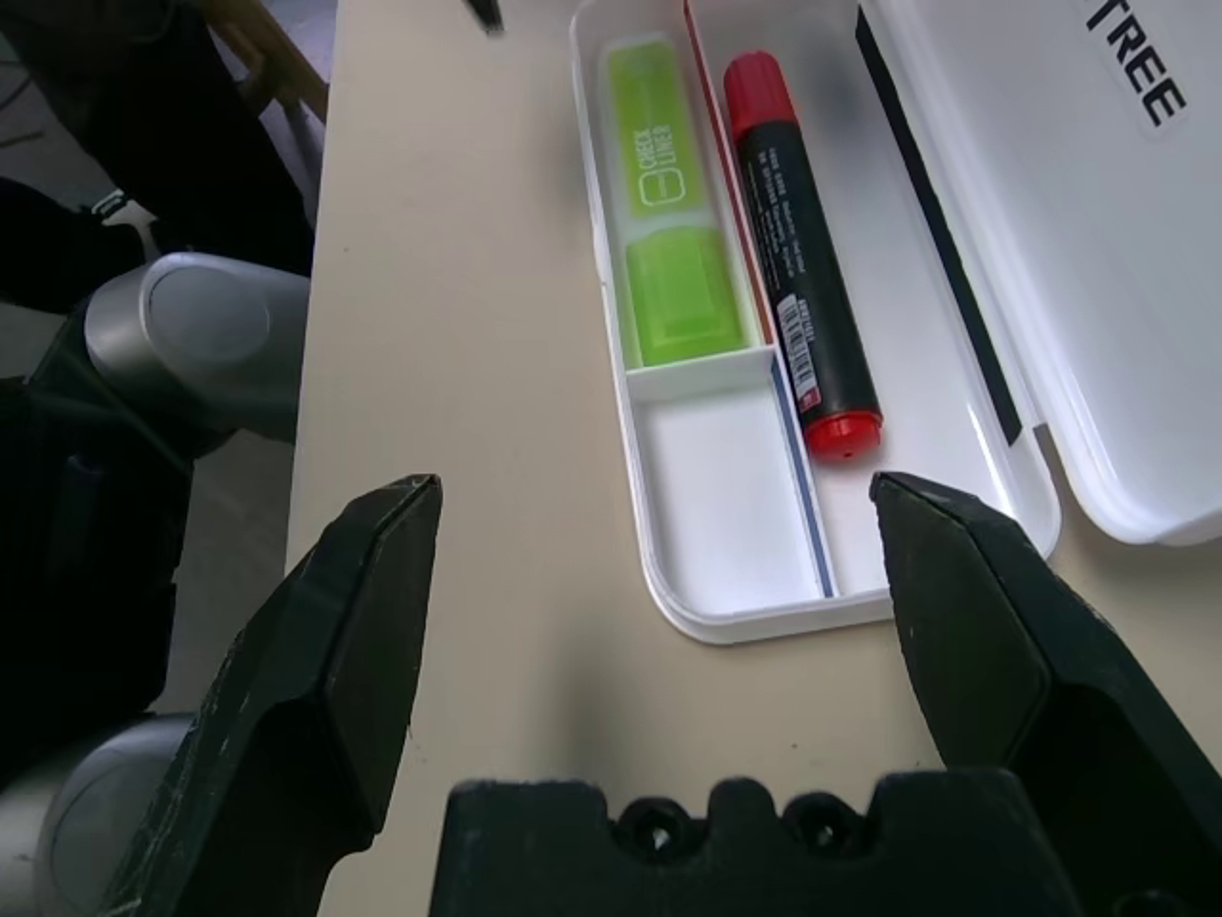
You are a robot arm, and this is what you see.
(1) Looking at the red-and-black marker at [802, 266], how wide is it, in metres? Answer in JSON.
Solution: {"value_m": 0.017}
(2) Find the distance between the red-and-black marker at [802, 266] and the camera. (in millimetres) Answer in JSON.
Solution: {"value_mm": 179}
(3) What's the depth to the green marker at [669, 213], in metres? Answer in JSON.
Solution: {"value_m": 0.194}
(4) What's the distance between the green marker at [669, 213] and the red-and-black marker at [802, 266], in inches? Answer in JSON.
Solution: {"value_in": 1.5}
